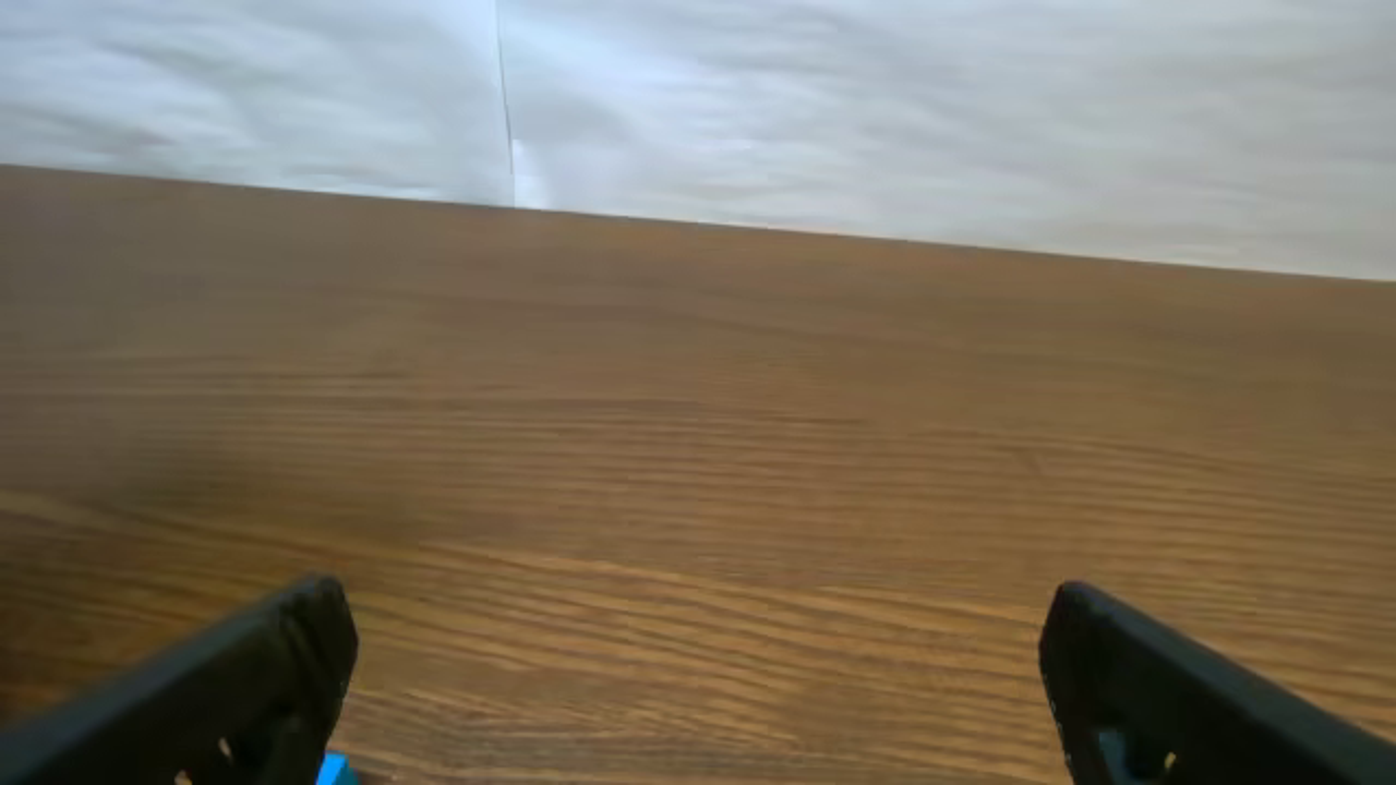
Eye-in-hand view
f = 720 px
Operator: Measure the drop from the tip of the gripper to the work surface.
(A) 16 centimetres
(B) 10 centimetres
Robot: (A)
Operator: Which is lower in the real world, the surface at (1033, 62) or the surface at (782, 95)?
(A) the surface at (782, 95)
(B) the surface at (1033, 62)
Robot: (A)
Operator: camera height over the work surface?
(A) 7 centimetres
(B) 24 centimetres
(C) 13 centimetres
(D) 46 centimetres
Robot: (B)
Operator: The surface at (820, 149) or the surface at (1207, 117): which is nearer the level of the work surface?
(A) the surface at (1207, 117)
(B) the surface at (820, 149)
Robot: (B)
